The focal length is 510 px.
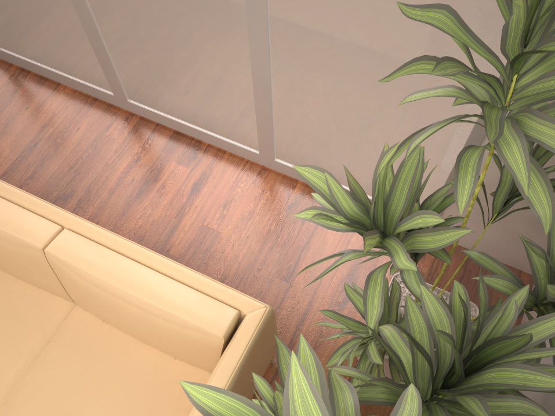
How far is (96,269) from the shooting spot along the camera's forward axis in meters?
1.92

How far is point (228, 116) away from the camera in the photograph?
2875mm

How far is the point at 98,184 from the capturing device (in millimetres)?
3103

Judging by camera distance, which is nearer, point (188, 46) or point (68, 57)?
point (188, 46)

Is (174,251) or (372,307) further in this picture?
(174,251)

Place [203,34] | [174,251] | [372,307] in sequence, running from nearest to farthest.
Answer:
1. [372,307]
2. [203,34]
3. [174,251]

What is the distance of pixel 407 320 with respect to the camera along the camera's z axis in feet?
4.82

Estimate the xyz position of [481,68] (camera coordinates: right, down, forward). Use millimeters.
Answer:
(724, -492, 1869)

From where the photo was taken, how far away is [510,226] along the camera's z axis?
2.51 m

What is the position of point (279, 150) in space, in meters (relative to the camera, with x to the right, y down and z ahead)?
(0.01, -0.32, 2.91)

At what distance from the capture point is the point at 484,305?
3.88 ft

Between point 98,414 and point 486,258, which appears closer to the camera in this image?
point 486,258

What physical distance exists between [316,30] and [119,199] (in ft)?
5.21

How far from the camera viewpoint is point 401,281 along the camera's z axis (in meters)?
2.45

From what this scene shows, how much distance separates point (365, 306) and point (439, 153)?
1.14 m

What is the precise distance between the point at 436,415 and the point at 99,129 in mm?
2743

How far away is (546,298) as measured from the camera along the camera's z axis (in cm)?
160

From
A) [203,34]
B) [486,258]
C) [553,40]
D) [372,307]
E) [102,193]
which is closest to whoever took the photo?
[553,40]

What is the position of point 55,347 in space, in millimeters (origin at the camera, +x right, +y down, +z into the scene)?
(-977, 612, 2207)

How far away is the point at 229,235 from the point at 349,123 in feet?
3.10

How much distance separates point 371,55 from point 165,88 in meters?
1.33

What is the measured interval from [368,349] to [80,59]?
241 centimetres

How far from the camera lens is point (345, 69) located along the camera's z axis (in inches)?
85.8
